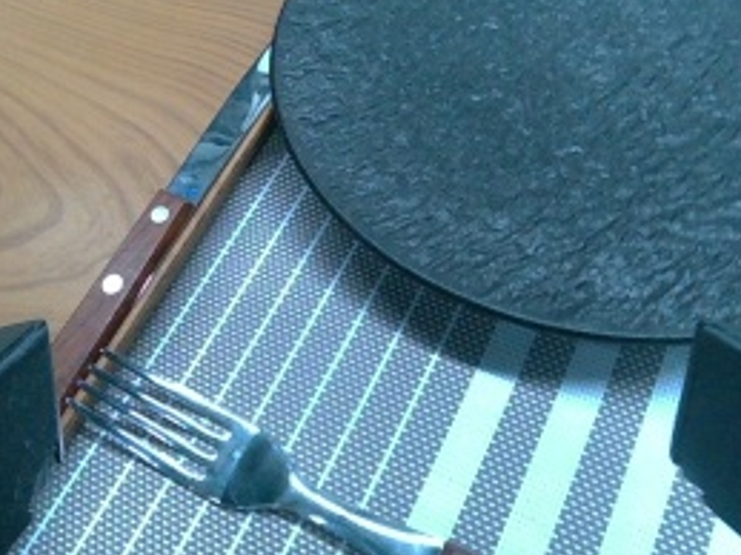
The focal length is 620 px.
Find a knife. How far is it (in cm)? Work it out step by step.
Pixel: (135, 264)
Endpoints: (144, 213), (181, 240)
Size in pixels = sqrt((181 - 144)**2 + (240 - 213)**2) = 46 px
Real size ~ 1.5 cm
Distance from the camera = focal length * real size / size in pixels = 620 * 1.5 / 46 = 20.2 cm
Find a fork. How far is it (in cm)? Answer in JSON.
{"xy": [273, 476], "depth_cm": 17.0}
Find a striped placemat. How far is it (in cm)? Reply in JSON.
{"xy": [562, 462], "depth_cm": 16.6}
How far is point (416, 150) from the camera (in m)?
0.19
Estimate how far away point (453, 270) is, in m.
0.17
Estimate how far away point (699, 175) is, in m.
0.18
